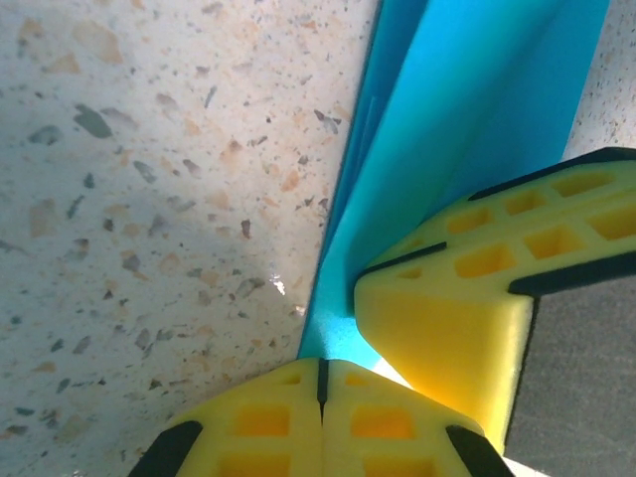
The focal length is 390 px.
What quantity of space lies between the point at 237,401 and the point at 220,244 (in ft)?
0.094

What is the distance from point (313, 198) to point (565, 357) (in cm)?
5.1

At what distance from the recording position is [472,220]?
0.093 meters

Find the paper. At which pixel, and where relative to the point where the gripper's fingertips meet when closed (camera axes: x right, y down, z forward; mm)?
[467, 99], offset (35, -68, 0)

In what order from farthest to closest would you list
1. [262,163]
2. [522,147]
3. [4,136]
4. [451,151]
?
[522,147] → [451,151] → [262,163] → [4,136]

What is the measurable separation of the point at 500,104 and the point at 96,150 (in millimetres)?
98

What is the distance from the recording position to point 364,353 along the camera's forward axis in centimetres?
10.0

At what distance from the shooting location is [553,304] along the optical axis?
0.057m

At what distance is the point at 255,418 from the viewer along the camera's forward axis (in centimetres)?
7.1

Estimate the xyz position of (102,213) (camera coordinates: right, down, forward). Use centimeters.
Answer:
(-3.2, -0.4, 5.7)

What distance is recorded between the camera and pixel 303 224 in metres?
0.079

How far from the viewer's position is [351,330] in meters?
0.095

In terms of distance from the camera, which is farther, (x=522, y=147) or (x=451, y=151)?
(x=522, y=147)

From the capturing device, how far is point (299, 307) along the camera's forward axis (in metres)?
0.085

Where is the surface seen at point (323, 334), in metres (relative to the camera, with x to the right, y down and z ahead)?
(0.001, 0.022, 0.090)

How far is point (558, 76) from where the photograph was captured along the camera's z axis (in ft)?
0.385

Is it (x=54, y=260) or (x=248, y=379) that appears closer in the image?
(x=54, y=260)

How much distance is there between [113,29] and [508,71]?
0.304 feet
